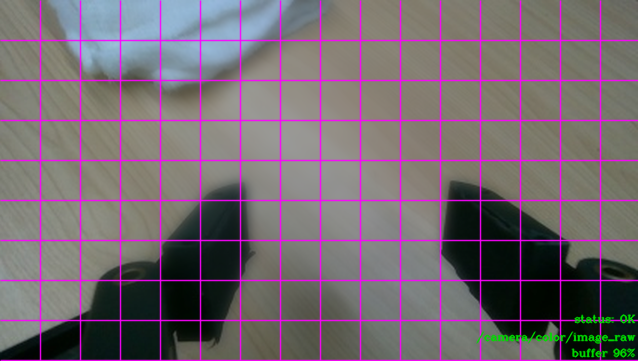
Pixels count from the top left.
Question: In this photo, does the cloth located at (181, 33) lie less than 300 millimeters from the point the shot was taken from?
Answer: Yes.

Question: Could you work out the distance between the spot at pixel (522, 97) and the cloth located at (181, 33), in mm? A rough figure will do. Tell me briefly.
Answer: Roughly 220 millimeters in a straight line.

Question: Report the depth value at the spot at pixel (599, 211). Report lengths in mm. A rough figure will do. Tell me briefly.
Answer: Estimated at 191 millimeters.

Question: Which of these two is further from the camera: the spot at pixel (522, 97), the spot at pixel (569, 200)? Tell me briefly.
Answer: Farther: the spot at pixel (522, 97)

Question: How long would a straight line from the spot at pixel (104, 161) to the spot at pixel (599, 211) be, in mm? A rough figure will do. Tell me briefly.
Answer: About 265 millimeters apart.

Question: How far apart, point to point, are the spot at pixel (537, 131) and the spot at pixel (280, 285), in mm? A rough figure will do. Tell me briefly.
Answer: My estimate is 191 millimeters.

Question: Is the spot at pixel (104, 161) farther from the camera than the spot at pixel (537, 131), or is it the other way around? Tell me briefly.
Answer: It's the spot at pixel (537, 131).

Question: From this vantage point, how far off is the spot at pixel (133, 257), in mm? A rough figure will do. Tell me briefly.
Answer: 127 millimeters or so.

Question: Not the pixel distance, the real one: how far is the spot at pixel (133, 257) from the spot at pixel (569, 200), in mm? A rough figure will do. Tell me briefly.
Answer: About 229 millimeters.

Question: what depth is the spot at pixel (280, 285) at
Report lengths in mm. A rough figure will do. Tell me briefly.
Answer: 135 millimeters.

